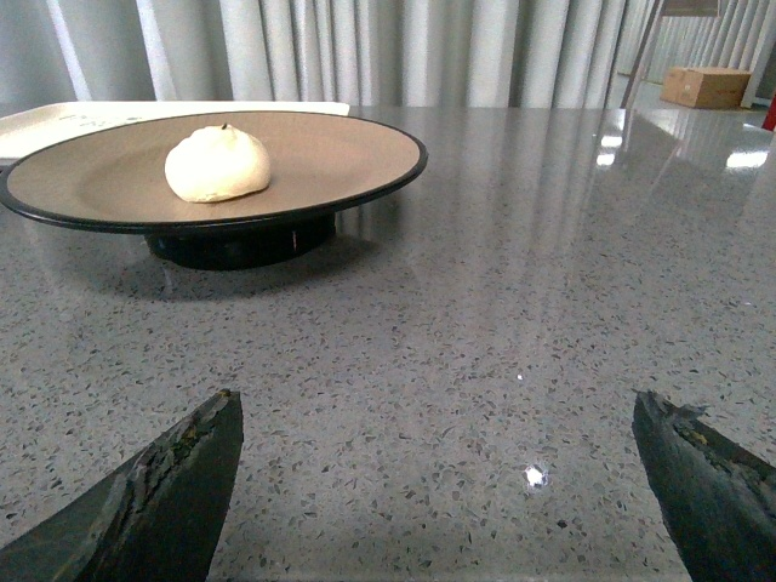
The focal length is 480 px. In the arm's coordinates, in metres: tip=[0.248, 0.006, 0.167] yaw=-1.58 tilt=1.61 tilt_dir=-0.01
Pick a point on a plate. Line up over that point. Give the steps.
Plate: at (101, 181)
Going straight down, the gripper lands at: (424, 553)
Gap right in the picture ≈ -0.181 m
Gap up in the picture ≈ 0.206 m
Picture right, in the arm's axes = (cos(yaw), sin(yaw)) = (cos(-1.58), sin(-1.58)) = (-0.009, -1.000)
Picture up, in the arm's axes = (-sin(yaw), cos(yaw)) = (1.000, -0.009)
Move = gap right × picture right + gap up × picture up = -0.181 × (-0.009, -1.000) + 0.206 × (1.000, -0.009) = (0.208, 0.179) m
New position = tip + move = (0.248, 0.006) + (0.208, 0.179) = (0.456, 0.185) m
Length of the move = √(0.208² + 0.179²) = 0.274 m
Lined up already (within 0.02 m)? 0.274 ≥ 0.02, so no
